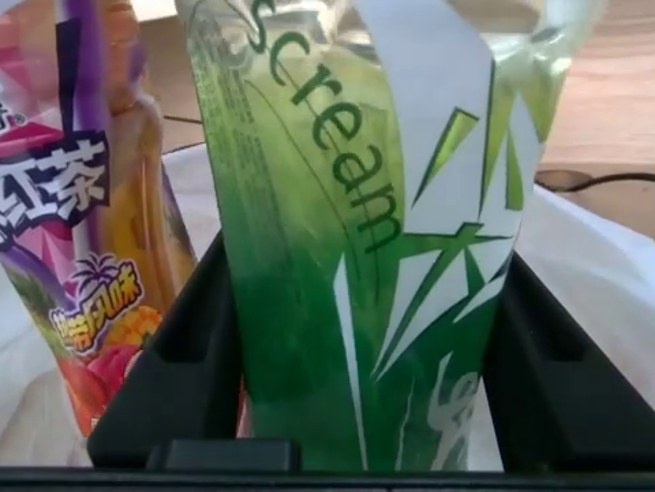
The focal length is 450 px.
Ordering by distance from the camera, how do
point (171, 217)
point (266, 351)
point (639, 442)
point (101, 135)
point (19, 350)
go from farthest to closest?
1. point (19, 350)
2. point (171, 217)
3. point (101, 135)
4. point (266, 351)
5. point (639, 442)

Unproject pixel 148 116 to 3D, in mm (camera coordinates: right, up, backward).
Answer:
(-57, 41, -140)

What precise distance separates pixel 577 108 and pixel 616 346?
1.031 feet

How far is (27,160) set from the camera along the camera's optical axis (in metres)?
0.11

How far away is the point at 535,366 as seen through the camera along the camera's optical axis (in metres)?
0.08

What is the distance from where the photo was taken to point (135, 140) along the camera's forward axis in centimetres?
13.6

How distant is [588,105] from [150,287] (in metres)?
0.38

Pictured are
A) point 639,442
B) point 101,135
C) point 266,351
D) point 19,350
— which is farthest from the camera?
point 19,350

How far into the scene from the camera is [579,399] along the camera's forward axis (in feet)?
0.24

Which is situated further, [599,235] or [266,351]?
[599,235]

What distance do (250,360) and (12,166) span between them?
82 millimetres

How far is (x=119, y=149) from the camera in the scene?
0.13m

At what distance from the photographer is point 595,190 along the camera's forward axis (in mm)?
341

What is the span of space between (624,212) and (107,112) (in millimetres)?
326

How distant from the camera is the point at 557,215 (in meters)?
0.15

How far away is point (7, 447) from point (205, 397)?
0.18 meters

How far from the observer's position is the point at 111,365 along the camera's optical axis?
150 mm

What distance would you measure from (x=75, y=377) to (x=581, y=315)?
0.550ft

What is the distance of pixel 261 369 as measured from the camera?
91mm

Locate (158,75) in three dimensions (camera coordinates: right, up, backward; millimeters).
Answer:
(-186, 188, -490)

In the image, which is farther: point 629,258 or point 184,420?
point 629,258

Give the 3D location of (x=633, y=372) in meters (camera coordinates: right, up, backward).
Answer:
(0.083, -0.034, -0.120)

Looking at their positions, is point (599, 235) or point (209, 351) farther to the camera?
point (599, 235)
